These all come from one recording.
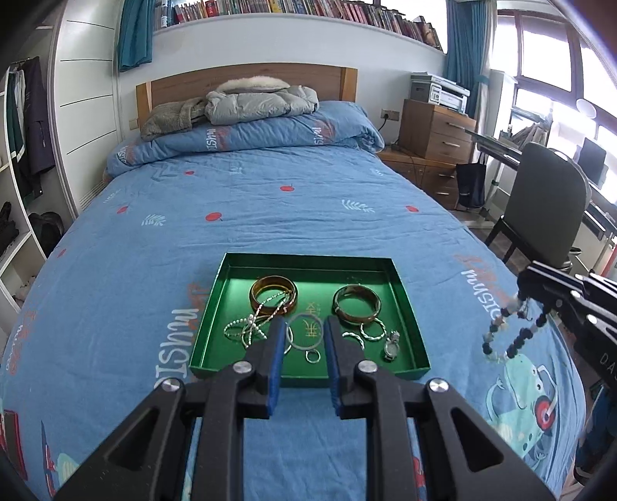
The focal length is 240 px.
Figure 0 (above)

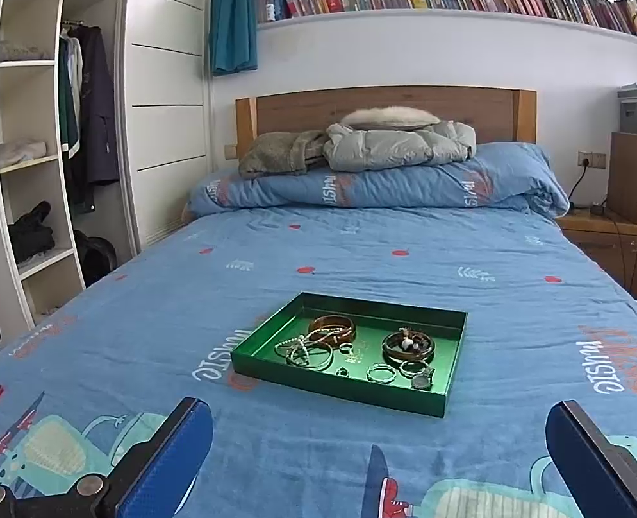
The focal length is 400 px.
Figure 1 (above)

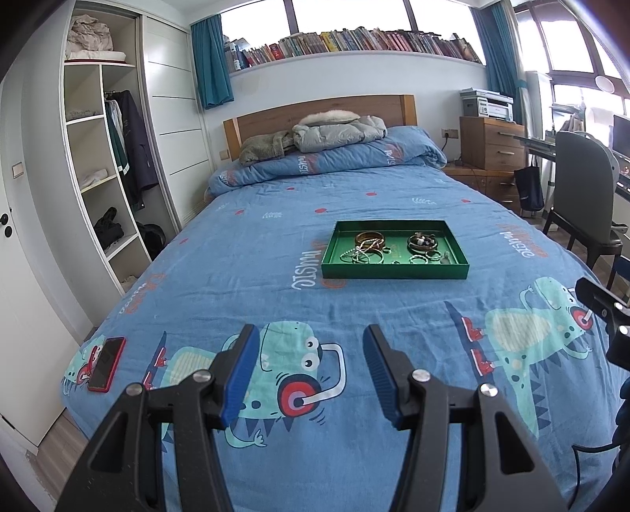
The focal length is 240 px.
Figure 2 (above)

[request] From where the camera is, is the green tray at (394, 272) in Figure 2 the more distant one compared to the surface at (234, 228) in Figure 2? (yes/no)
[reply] no
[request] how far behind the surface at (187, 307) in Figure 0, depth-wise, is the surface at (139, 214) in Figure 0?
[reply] roughly 0.229 metres
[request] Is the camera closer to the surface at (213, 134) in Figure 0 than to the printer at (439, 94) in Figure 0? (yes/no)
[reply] yes
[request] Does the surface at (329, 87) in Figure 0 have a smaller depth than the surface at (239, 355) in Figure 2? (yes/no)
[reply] no
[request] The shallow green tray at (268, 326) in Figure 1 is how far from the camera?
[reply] roughly 0.623 metres
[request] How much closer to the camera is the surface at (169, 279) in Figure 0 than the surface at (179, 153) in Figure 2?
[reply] 1.043 metres
